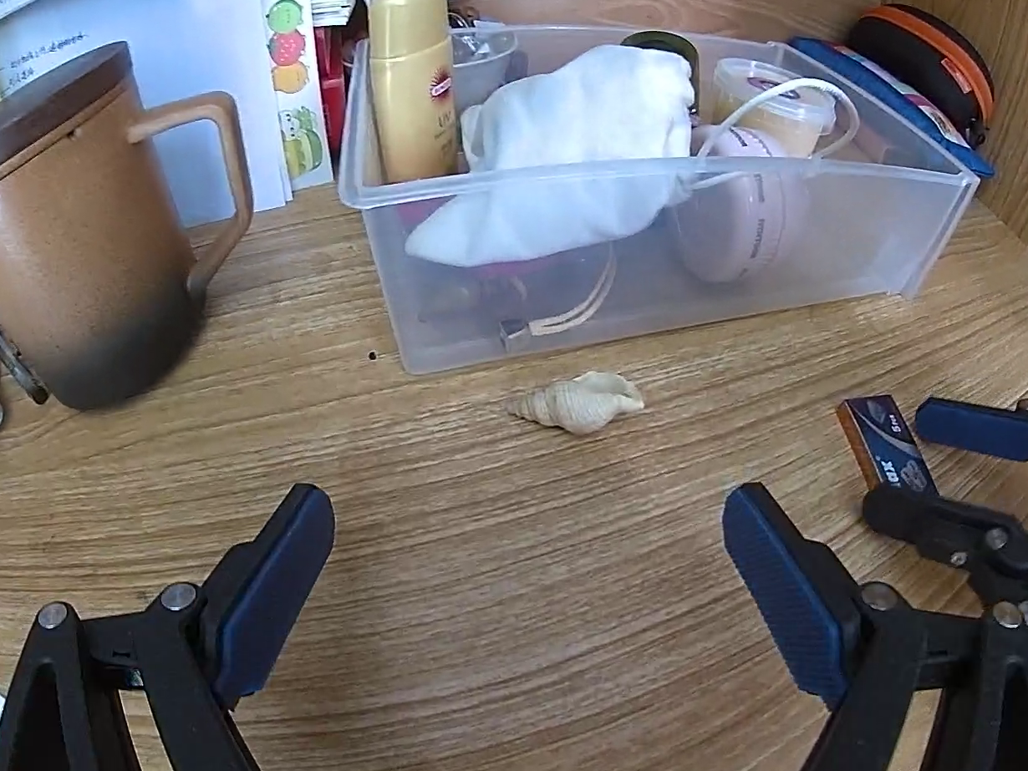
(1) Shifting the cream seashell located at (581, 402) which way, right or left in the camera view, would widen the horizontal gap between it and the gold bottle located at (414, 76)?
(a) right
(b) left
Solution: a
(2) Tallying items from right to left across the image, does the gold bottle located at (414, 76) get tallied before the cream seashell located at (581, 402)?
(a) no
(b) yes
Solution: a
(3) With image rows numbered from the top starting at zero, is the row number of the gold bottle located at (414, 76) larger than that of the cream seashell located at (581, 402)?
(a) yes
(b) no
Solution: b
